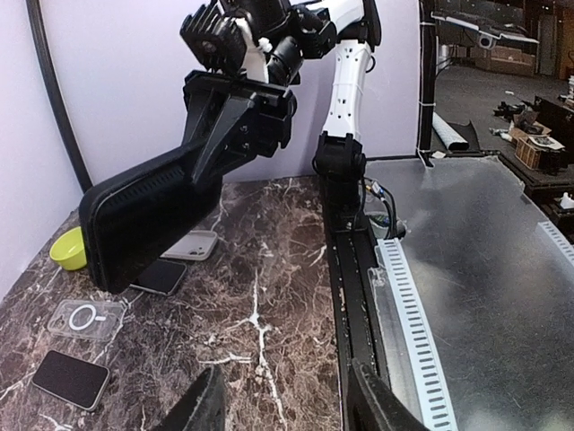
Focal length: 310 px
> How far are the point at (x=48, y=302) and the point at (x=335, y=224) from each other?
(a) 135.8 centimeters (b) 89.2 centimeters (c) 58.6 centimeters
(c) 58.6 centimeters
> I'm trying to figure out how much farther back the point at (x=22, y=184) is than the point at (x=230, y=303). Any idea?
(a) 16.0 centimeters (b) 7.8 centimeters
(a) 16.0 centimeters
> I'd like the distance from the camera to the point at (x=48, y=302).
(a) 95.6 centimeters (b) 395.8 centimeters (c) 47.0 centimeters (d) 194.5 centimeters
(c) 47.0 centimeters
> Say the depth of the point at (x=369, y=303).
(a) 41.4 centimeters (b) 59.9 centimeters
(a) 41.4 centimeters
